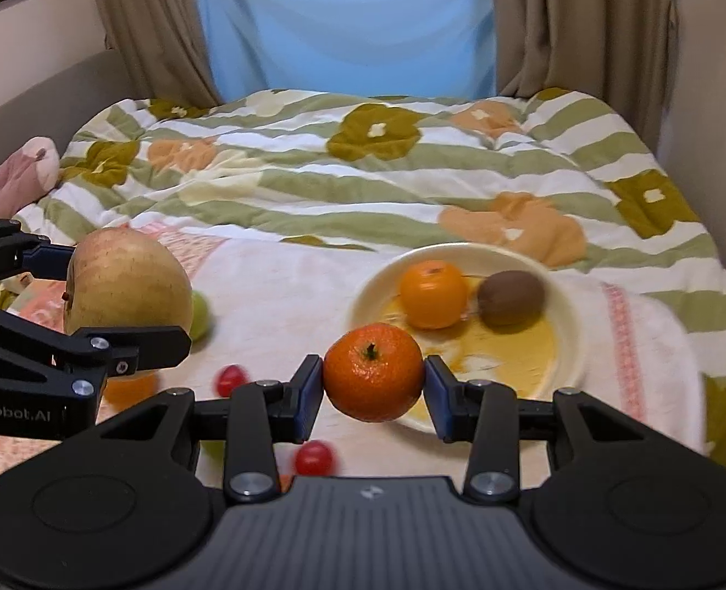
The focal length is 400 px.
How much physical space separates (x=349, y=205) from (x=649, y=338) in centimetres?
62.9

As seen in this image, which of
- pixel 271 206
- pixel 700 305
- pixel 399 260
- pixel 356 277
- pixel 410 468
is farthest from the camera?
pixel 271 206

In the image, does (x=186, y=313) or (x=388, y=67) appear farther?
(x=388, y=67)

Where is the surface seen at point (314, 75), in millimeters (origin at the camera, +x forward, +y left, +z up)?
(1429, 192, 849)

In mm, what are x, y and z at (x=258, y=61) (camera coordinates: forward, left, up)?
(1435, 432, 940)

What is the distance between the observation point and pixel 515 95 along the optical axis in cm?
116.3

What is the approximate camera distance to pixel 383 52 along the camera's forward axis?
4.330ft

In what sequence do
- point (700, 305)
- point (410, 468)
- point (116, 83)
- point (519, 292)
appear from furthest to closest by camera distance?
1. point (116, 83)
2. point (700, 305)
3. point (519, 292)
4. point (410, 468)

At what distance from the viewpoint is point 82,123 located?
1.157 m

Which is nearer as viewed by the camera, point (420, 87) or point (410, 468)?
point (410, 468)

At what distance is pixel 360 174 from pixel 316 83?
0.814 m

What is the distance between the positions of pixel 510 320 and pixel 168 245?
0.422m

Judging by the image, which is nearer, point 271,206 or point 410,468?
point 410,468

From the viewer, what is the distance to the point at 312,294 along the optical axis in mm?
407

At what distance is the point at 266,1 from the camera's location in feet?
4.101

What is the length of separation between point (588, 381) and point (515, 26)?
115.2 centimetres

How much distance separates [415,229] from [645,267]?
0.428 m

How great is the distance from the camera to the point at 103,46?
1257 mm

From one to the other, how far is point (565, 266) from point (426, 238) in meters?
0.253

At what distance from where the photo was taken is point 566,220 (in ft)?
2.277

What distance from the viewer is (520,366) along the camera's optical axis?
31.3cm

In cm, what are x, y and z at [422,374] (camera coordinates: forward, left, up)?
(13.3, -2.0, -2.6)

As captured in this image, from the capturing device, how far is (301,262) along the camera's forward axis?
44.4 cm
